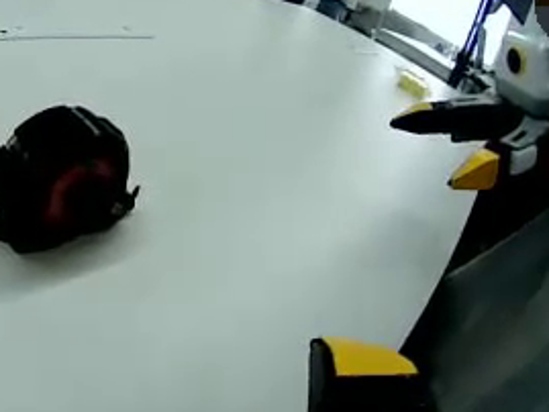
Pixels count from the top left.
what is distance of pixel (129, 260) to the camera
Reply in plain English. Along the camera's viewing axis, pixel (129, 260) is 27.3 cm out.
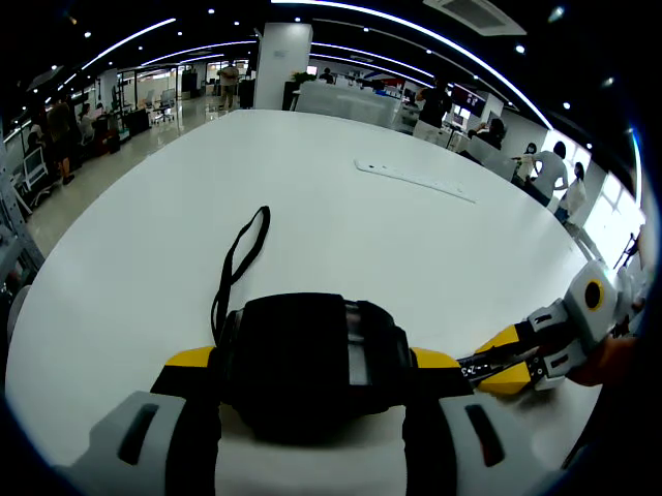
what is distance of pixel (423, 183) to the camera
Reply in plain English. Along the camera's viewing axis, pixel (423, 183) is 40.0 cm out.
